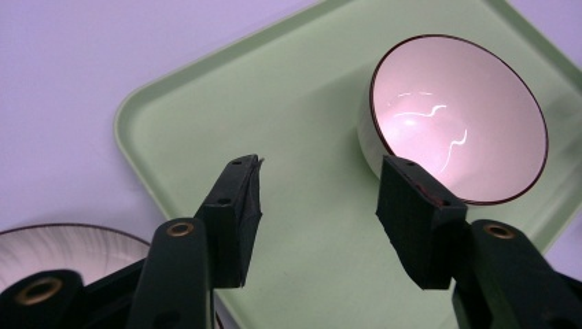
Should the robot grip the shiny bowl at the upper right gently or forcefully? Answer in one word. Gently
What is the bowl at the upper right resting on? A pale green tray
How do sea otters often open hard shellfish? They often smash the shells against a rock.
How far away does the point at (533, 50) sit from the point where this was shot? ~305 millimeters
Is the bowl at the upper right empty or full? Empty
